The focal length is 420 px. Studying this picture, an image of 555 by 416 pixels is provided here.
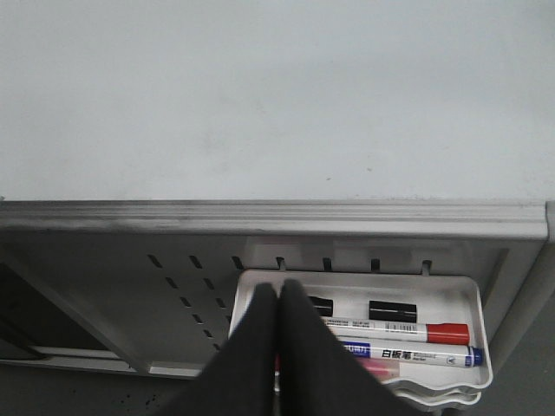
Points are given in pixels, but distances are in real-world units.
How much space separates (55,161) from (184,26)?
0.377ft

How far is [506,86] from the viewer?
214 mm

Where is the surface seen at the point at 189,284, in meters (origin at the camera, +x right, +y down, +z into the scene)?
(-0.091, 0.085, 0.421)

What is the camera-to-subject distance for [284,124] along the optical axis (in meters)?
0.238

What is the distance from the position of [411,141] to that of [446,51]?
48 mm

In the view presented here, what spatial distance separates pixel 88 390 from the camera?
2.744 feet

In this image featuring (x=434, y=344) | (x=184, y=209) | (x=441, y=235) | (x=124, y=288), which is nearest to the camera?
(x=441, y=235)

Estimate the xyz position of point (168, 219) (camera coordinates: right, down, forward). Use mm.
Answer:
(-66, 12, 251)

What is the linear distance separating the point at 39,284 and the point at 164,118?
11.52 inches

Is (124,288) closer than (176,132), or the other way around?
(176,132)

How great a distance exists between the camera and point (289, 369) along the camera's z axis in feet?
0.273

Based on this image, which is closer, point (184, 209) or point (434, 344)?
point (184, 209)

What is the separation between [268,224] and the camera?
0.239 meters

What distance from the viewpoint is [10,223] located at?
0.272 m

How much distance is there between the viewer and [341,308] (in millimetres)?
373

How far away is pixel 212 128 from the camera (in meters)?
0.246

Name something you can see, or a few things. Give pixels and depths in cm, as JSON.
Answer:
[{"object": "small white tray", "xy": [443, 376], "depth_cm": 32.8}]

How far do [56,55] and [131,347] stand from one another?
18.45 inches
